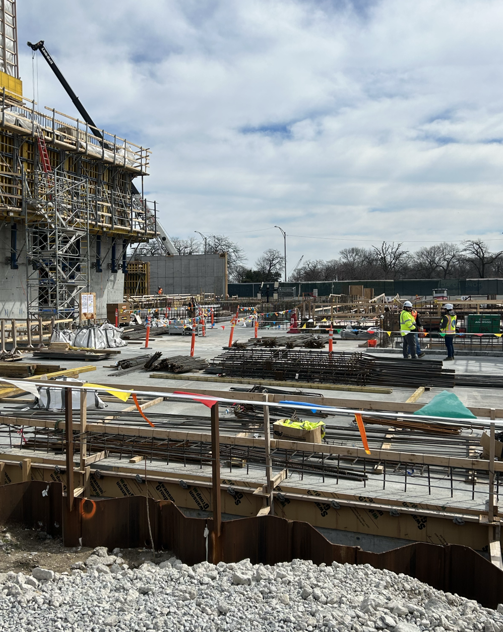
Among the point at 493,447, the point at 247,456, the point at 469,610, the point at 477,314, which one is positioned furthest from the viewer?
the point at 477,314

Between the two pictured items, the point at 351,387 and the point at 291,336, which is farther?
the point at 291,336

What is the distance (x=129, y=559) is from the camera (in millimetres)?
6453

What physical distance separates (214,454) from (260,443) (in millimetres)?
1407

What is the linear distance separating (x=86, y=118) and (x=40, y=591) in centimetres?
5339

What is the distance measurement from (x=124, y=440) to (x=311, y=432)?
297 cm

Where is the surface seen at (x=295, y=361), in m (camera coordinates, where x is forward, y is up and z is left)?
(15.16, -1.31, -1.27)

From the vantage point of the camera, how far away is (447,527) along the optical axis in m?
5.82

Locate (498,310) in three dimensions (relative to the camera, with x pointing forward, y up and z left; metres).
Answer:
(24.88, 0.25, -11.71)

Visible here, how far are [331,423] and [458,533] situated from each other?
4.03 metres

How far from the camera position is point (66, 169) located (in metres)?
32.3

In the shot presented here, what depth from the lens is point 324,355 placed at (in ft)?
52.0

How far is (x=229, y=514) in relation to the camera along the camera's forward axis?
6.75m

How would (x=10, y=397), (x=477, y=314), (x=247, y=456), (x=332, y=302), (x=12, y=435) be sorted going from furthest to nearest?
(x=332, y=302)
(x=477, y=314)
(x=10, y=397)
(x=12, y=435)
(x=247, y=456)

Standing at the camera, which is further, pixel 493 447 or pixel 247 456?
pixel 247 456

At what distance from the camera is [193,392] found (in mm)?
8992

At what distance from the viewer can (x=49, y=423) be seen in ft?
27.2

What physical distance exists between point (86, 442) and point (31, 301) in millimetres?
23616

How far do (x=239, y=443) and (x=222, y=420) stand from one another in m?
2.09

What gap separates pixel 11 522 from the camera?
24.0ft

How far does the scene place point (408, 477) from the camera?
7.04m

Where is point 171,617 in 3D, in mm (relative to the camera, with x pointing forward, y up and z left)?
(4727, -2725, 718)

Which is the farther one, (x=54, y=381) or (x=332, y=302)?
(x=332, y=302)
